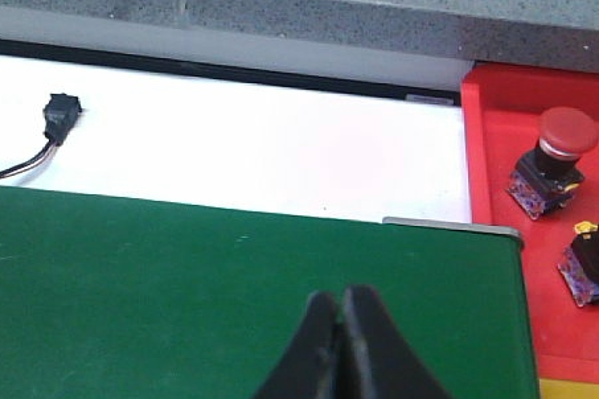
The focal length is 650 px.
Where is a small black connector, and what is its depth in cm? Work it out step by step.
Pixel: (62, 111)
Opposite edges: (48, 138), (69, 96)
Size in the image = √((69 − 48)² + (138 − 96)²) = 47 px
Real size ≈ 3.7 cm
Depth = focal length × real size ÷ size in the image = 650 × 3.7 ÷ 47 = 51.2 cm
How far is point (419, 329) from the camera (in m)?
0.32
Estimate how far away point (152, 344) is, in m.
0.31
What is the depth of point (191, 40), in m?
0.51
